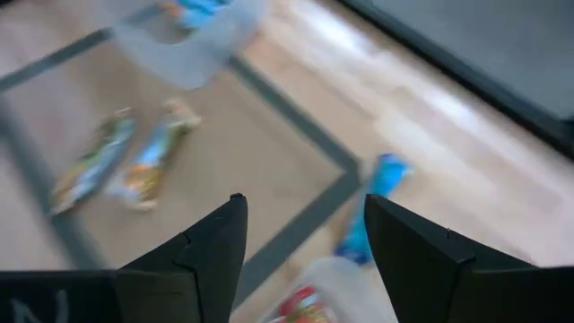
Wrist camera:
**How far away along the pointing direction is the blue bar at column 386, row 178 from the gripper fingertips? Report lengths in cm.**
19.0

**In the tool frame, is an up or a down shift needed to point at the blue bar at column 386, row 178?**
down

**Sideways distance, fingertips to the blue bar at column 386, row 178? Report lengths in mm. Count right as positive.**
97

